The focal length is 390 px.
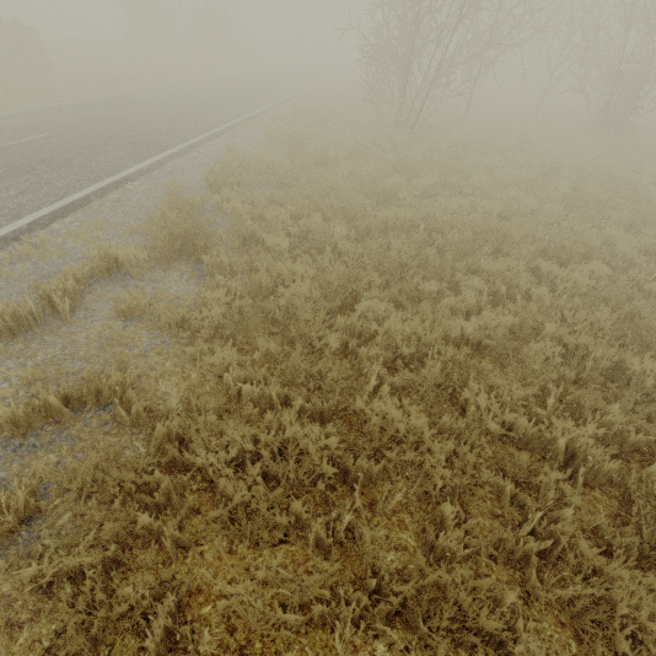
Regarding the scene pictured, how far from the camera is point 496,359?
526cm

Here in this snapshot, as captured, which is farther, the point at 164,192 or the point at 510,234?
the point at 164,192

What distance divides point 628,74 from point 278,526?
902 inches

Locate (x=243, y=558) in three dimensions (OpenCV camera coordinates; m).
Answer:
(-0.65, 1.75, 2.98)

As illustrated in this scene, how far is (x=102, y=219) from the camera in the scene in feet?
23.4

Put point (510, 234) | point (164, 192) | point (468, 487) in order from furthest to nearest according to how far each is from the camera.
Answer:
point (164, 192) > point (510, 234) > point (468, 487)

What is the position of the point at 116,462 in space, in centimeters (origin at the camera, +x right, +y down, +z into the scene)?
(-189, 120, 340)

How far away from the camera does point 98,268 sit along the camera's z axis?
5.31 metres

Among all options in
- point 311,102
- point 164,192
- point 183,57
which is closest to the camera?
point 164,192

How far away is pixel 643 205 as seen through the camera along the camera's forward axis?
9561 millimetres

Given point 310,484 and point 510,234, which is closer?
point 310,484

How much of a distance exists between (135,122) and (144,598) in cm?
1459

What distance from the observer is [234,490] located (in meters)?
2.84

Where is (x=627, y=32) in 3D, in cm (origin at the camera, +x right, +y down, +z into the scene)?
(1158, -1150, 1594)

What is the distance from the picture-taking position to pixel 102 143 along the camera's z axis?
10.5 meters

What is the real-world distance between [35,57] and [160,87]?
23.7 feet

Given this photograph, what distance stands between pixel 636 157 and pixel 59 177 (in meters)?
18.6

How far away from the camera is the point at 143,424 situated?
3.76 meters

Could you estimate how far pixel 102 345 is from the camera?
441 cm

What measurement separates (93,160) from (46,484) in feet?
29.2

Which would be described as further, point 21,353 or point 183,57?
point 183,57

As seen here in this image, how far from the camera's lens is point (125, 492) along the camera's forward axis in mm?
3110
